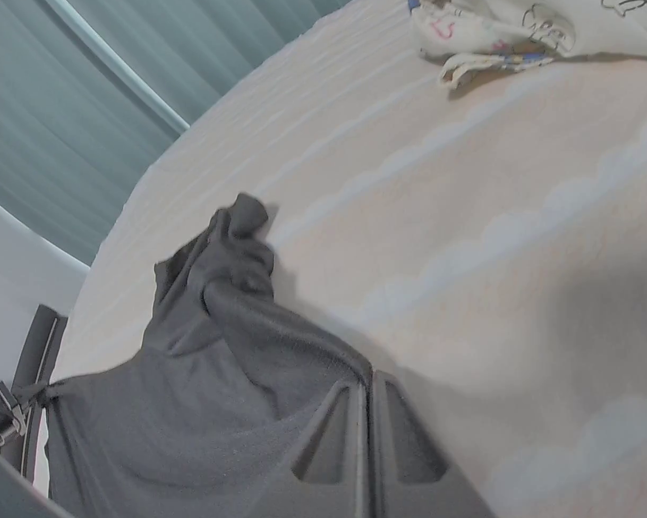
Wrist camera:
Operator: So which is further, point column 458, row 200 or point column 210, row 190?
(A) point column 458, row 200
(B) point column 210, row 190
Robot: B
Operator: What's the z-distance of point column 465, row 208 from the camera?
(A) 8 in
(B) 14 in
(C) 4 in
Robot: C
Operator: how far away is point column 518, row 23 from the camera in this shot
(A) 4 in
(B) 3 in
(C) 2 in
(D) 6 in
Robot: A
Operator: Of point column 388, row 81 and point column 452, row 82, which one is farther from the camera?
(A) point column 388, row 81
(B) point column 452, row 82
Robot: A
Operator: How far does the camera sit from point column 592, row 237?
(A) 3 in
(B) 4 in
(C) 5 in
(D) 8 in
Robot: A
